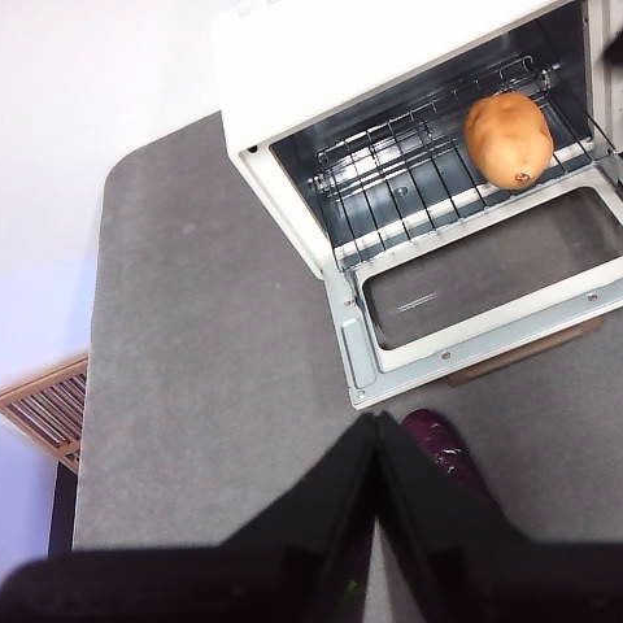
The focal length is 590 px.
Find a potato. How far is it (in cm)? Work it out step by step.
Location: (508, 138)
Opposite edges: (494, 95), (525, 189)
Size in pixels = √((525 − 494)² + (189 − 95)²) = 99 px
True size ≈ 8.2 cm
Depth = focal length × true size / size in pixels = 590 × 8.2 / 99 = 48.9 cm
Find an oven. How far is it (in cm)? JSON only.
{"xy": [340, 39], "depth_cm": 46.7}
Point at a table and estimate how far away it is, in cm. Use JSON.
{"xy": [197, 338], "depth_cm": 64.1}
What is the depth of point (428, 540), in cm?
7.8
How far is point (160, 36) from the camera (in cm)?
76.9
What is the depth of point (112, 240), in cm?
78.8
